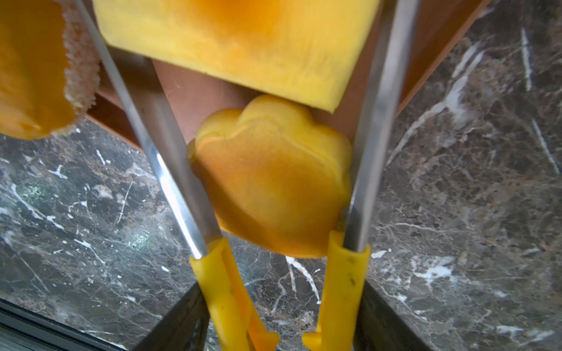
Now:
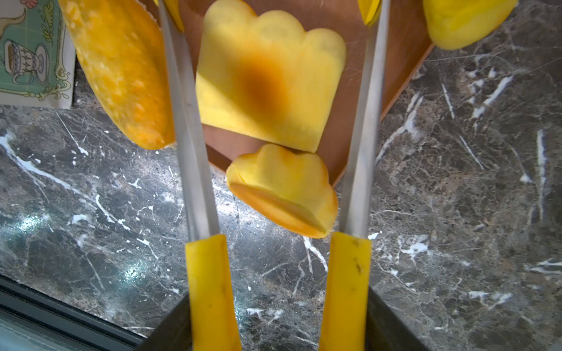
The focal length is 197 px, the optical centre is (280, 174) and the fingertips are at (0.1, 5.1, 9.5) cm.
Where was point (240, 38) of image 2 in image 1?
out of view
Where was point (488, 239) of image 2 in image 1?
[539, 268]
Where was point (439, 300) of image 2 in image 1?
[456, 332]
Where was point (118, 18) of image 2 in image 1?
out of view
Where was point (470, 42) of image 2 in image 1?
out of view
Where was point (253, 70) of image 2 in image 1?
out of view
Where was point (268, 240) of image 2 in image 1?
[239, 251]
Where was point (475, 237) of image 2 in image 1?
[522, 263]
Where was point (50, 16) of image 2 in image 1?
out of view
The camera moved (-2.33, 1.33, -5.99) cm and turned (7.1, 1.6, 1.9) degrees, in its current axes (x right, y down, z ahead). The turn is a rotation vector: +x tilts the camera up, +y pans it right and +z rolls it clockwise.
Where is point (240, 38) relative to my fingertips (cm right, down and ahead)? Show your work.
Same point in image 1: out of view, so can't triangulate
Depth ~ 13.6 cm
Right of the camera ~ -2.8 cm
Down from the camera ~ -8.8 cm
From the fingertips = (right, down, depth) - fingertips = (-2.8, -8.8, 13.6) - (0.1, 5.1, 9.5) = (-2.9, -13.9, 4.1) cm
If I closed now, would that point be between the fingertips? no
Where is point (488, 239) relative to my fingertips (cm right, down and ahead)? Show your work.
Same point in image 1: (539, 268)
Lens distortion: small
With the camera's turn undone = (539, 268) rotated by (-7.1, -1.6, -1.9) degrees = (544, 287)
Disparity in x = 544 - 488 = 56 px
Pixels from centre = 544 - 280 = 264 px
Depth = (focal length * move right - pixels from centre * move ahead) / disparity = (197 * (-2.33) - 264 * (-5.99)) / 56 = (-459.01 - (-1581.36)) / 56 = 1122.35 / 56 = 20.0 cm
Right of the camera ~ 21.2 cm
Down from the camera ~ 6.2 cm
From the fingertips = (right, down, depth) - fingertips = (21.2, 6.2, 20.0) - (0.1, 5.1, 9.5) = (21.1, 1.1, 10.5) cm
If I closed now, would that point be between the fingertips? no
